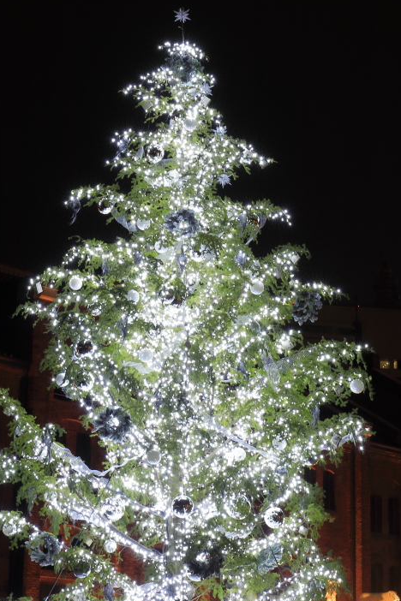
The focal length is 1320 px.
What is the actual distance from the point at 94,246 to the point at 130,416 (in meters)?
3.22

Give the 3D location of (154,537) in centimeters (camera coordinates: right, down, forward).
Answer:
(-88, 452, 2571)

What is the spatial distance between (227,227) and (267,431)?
3.90 metres

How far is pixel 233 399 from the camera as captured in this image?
82.9 ft

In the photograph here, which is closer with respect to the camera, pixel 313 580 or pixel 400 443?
pixel 313 580

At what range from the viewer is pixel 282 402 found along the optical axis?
24.7 meters

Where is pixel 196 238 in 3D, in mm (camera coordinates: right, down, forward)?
(-72, -1153, 24589)

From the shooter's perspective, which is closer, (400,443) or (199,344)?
(199,344)

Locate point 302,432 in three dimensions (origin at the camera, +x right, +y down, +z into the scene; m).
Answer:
(1.89, 2.44, 24.72)

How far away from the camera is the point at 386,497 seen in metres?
45.8

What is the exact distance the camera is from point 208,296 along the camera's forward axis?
24.9 meters

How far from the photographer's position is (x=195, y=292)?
25.3 metres

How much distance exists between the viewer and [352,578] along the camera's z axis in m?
43.4

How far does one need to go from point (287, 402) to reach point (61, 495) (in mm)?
4481

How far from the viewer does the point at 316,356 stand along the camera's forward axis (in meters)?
24.9

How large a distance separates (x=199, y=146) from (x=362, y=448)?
6.53 m

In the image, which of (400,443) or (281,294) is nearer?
(281,294)

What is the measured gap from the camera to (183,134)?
2563 centimetres

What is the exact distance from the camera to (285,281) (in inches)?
1000

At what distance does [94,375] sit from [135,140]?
4626 mm

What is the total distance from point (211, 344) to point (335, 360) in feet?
7.59
